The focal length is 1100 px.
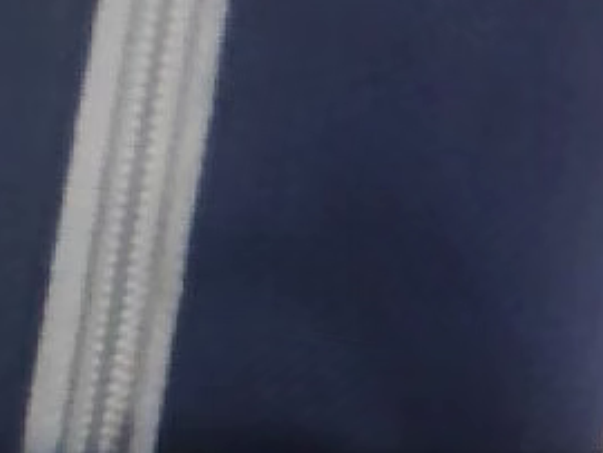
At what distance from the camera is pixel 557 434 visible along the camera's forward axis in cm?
13.4

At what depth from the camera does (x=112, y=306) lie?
0.123 m

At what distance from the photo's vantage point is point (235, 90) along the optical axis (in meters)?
0.121

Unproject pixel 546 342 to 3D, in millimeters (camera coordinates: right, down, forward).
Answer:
(30, 14, 131)

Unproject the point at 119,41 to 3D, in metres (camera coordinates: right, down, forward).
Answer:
(-0.019, -0.020, 0.119)

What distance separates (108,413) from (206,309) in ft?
0.053

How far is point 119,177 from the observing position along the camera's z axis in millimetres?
121

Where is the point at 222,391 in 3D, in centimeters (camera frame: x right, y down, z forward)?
(-0.9, 1.9, 12.7)

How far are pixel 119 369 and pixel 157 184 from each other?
2.1 cm

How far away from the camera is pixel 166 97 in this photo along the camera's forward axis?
0.120 m

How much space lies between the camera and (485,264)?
0.420 feet

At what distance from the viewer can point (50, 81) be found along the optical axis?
0.398ft

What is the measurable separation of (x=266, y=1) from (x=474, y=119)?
0.027 m

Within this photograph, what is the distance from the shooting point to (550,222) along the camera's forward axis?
5.05 inches

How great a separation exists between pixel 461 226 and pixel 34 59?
2.00 inches

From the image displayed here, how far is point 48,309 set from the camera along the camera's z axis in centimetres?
12.4
